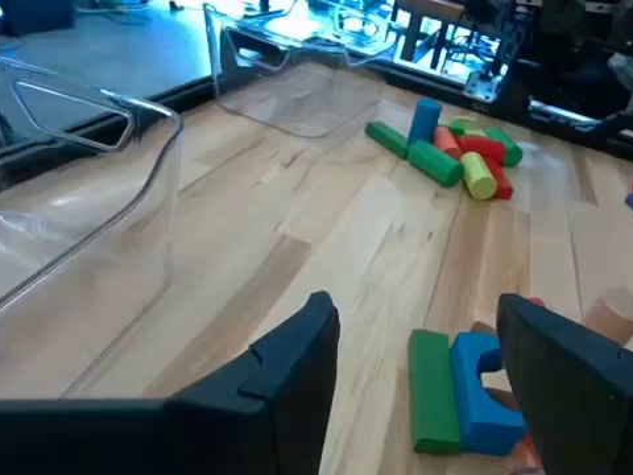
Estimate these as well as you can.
### To bring the wooden cylinder @ <616, 316> within the gripper's grasp, should the gripper travel toward the camera image's right side?
A. yes B. no
A

### Rotate this image 180 degrees: would the wooden cylinder @ <616, 316> then appear lower than the green bar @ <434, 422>?
A. no B. yes
B

### In an unmirrored copy of the camera image, which side of the blue block @ <493, 428> would the wooden cylinder @ <616, 316> appear on: right or left?
A. right B. left
A

